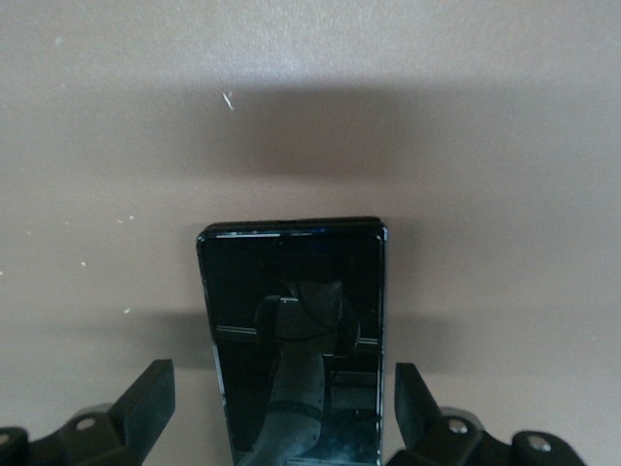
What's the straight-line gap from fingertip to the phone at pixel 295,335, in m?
0.024 m
